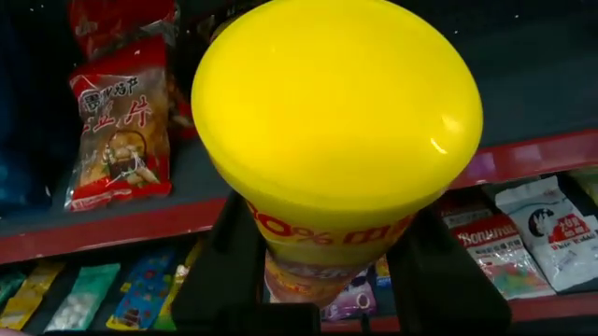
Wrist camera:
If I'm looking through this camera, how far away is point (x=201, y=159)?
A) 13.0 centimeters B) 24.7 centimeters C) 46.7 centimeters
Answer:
C) 46.7 centimeters
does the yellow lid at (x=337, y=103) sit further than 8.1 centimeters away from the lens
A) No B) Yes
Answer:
A) No
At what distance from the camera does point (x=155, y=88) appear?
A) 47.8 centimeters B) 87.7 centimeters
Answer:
A) 47.8 centimeters
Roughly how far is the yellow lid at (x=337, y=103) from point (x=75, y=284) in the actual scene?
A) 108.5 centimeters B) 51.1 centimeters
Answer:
A) 108.5 centimeters
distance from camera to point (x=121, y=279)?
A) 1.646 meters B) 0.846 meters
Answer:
B) 0.846 meters
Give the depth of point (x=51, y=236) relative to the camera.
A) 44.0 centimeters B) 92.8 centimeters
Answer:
A) 44.0 centimeters
